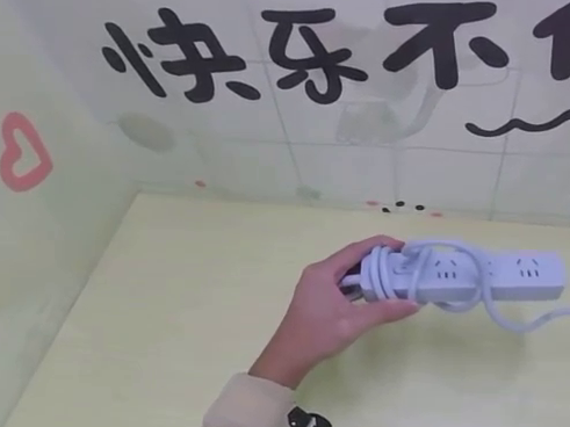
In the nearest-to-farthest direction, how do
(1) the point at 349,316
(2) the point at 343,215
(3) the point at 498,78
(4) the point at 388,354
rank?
(1) the point at 349,316 → (3) the point at 498,78 → (4) the point at 388,354 → (2) the point at 343,215

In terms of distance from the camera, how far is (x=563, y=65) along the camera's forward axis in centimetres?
47.1

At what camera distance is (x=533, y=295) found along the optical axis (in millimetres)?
436

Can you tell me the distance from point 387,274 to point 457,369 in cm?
18.5

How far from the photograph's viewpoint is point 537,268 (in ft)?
1.46

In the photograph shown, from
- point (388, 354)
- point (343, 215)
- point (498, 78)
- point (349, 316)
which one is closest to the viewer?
point (349, 316)

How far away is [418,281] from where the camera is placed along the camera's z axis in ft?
1.48

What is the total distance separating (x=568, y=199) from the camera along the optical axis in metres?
0.62

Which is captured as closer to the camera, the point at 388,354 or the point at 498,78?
the point at 498,78

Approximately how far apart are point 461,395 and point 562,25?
0.40 metres

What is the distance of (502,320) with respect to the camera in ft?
1.47

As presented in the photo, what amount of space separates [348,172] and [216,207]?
0.20m

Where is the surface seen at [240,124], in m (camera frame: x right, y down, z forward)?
(-0.047, -0.108, 0.641)

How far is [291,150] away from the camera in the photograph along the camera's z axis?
0.66 meters

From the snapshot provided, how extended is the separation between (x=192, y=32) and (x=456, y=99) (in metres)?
0.26

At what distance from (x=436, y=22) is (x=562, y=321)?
14.81 inches

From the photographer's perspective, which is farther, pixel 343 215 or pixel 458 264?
pixel 343 215

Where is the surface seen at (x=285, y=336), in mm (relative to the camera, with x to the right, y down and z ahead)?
(1, 113, 463)

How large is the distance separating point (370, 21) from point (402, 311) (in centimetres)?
27.9

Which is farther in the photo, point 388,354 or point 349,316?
point 388,354

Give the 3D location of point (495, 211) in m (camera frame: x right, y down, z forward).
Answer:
(0.265, -0.004, 0.672)

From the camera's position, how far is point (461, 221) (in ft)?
2.29

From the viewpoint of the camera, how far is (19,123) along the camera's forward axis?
0.59m
